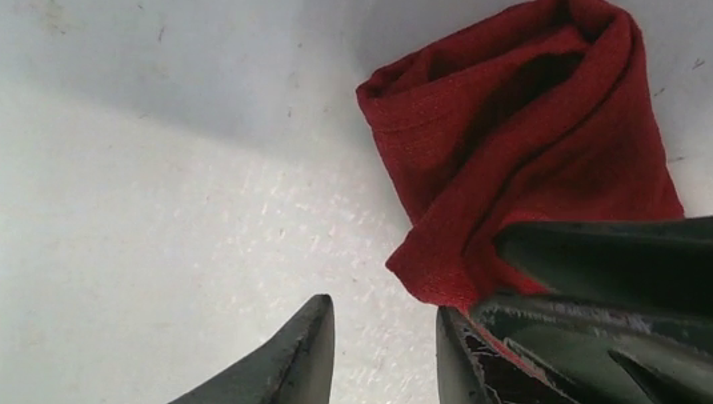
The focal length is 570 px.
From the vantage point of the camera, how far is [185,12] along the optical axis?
14.1cm

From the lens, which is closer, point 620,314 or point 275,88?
point 620,314

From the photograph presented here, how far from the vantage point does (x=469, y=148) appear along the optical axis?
154mm

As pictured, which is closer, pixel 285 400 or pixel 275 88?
pixel 285 400

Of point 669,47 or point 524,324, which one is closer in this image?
point 524,324

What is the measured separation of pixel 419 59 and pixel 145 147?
7.6 cm

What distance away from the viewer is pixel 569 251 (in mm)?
152

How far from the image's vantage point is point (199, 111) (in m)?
0.155

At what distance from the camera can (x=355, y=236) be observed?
191mm

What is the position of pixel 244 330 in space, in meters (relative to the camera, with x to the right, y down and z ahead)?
(-0.039, 0.045, 0.201)

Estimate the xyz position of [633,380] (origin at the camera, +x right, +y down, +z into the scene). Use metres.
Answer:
(0.068, 0.044, 0.133)

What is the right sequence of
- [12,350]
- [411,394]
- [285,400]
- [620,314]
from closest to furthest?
[285,400] < [620,314] < [12,350] < [411,394]

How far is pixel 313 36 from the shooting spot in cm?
15.2

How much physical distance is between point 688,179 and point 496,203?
11.4 cm

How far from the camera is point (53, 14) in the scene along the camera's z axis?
13.4cm

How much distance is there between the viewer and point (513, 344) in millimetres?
145

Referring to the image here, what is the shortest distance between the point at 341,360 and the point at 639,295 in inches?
4.58

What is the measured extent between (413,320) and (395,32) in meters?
0.113

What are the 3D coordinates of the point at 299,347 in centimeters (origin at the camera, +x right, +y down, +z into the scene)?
(-1.1, 2.7, 10.6)

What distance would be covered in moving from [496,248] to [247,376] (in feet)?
0.292

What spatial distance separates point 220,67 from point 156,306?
81 millimetres

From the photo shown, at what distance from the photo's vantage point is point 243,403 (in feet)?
0.265

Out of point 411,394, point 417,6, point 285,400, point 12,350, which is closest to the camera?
point 285,400
